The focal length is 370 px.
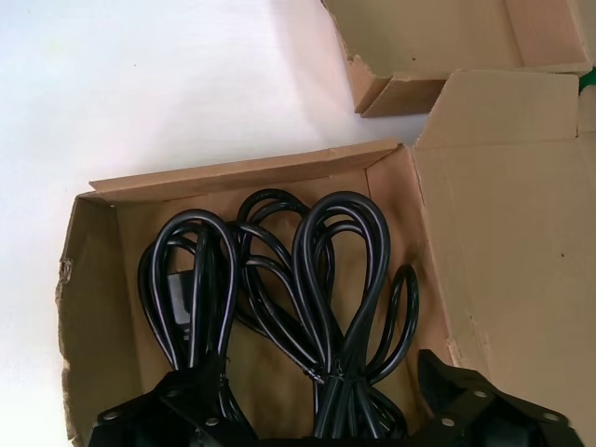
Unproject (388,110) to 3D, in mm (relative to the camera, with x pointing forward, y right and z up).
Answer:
(274, 67, 87)

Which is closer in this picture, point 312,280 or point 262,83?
point 312,280

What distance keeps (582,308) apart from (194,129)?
304mm

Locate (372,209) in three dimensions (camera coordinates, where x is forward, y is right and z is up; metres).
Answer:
(0.194, 0.038, 0.009)

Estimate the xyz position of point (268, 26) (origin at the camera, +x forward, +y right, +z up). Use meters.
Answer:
(0.277, -0.024, 0.152)

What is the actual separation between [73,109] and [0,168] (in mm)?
56

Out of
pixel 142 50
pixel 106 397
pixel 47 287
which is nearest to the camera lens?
pixel 106 397

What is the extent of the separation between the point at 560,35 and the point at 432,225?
210mm

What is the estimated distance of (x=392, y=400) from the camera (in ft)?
0.829

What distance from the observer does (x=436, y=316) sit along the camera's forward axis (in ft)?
0.733

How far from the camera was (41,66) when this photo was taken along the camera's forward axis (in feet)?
0.777

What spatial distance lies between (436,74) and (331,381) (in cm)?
20.1

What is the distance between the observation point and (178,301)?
8.12 inches

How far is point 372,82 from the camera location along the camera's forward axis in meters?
0.238

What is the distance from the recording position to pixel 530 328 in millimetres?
240

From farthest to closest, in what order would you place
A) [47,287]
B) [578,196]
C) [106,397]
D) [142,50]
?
[578,196] → [142,50] → [47,287] → [106,397]

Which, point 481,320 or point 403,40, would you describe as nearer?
point 481,320

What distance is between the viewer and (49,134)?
23.1 centimetres

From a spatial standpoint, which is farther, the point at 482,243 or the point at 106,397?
the point at 482,243

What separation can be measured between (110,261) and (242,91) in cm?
14.6

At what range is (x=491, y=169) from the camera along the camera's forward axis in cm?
25.0

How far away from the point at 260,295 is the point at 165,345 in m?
0.062

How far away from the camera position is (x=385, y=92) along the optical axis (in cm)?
24.6
